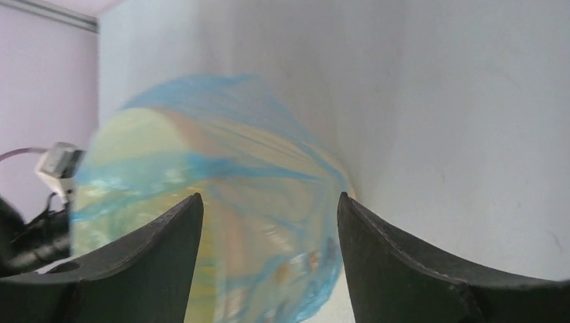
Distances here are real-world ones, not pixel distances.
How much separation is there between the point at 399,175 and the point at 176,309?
33.0 cm

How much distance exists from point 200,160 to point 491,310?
197 millimetres

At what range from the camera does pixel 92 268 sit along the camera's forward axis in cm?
6.9

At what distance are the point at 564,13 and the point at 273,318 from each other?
0.37 metres

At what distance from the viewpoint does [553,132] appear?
0.31 m

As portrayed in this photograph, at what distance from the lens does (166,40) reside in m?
0.67

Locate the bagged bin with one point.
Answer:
(235,172)

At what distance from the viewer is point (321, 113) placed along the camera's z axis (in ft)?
1.48

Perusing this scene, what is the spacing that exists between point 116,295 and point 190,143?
0.17 meters

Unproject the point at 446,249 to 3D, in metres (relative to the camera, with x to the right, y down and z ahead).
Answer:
(0.172, 0.094, 0.360)

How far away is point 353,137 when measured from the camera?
0.42 metres

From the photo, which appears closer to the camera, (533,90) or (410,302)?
(410,302)

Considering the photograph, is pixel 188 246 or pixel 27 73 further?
pixel 27 73

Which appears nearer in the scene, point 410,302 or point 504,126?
point 410,302

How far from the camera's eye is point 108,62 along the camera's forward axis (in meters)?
0.81

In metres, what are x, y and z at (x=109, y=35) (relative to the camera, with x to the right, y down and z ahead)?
(-0.440, -0.314, 0.814)

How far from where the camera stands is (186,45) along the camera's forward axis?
0.63 meters

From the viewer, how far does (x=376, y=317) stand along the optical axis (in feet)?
0.31
